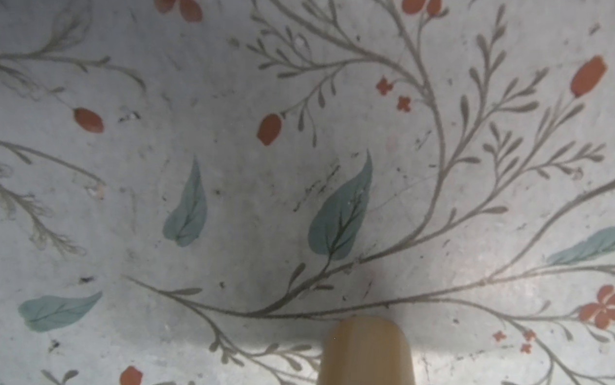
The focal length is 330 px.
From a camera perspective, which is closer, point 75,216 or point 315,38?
point 315,38

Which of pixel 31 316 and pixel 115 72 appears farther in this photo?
pixel 31 316

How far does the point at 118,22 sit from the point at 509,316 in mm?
134

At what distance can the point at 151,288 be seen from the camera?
4.47 inches

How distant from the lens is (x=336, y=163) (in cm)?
9.3

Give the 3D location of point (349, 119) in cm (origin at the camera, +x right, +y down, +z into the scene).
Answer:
(1.2, -1.8, 8.9)

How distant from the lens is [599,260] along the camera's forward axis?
0.279 ft

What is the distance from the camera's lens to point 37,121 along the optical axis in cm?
10.5

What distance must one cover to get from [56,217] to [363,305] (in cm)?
9.7

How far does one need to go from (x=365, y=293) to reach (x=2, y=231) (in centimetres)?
11.4

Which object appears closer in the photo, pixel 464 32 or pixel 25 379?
pixel 464 32

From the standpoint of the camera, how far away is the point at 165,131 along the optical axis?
99 millimetres

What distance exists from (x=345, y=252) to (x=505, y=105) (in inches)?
2.30

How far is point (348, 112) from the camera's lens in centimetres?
8.9

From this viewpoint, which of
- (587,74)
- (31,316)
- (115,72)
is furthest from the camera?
(31,316)

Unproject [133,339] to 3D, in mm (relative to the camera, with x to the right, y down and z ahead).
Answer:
(-59, 48, 120)

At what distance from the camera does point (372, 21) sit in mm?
82

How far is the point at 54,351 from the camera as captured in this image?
0.417ft

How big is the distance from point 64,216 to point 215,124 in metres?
0.056

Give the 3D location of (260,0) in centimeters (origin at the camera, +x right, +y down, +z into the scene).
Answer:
(-1.0, -4.3, 8.6)

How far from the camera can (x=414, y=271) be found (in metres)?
0.096

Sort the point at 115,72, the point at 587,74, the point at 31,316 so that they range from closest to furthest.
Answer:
the point at 587,74
the point at 115,72
the point at 31,316

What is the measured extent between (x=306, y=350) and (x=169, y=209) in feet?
0.199
